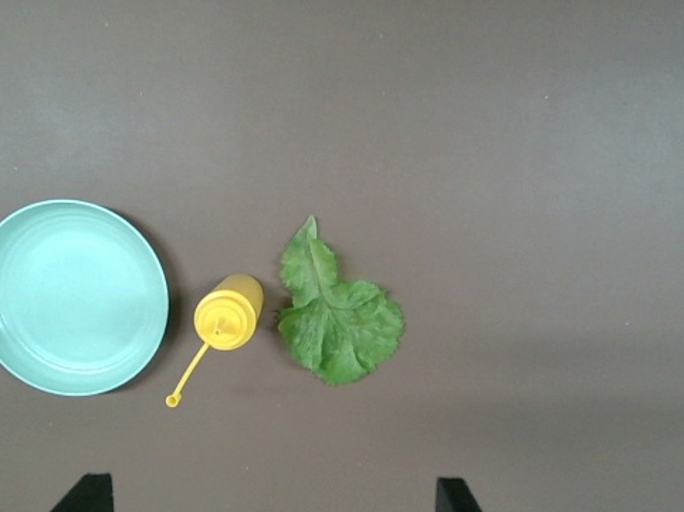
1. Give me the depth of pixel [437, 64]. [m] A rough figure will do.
Approx. 0.54 metres.
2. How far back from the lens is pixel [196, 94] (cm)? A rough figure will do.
Approx. 54 centimetres.
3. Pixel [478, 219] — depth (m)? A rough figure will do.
Approx. 0.56 metres.
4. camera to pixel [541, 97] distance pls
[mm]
Approx. 550 millimetres.
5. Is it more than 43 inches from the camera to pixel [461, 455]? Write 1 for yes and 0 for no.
0
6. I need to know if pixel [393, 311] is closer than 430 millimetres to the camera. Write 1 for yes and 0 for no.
0
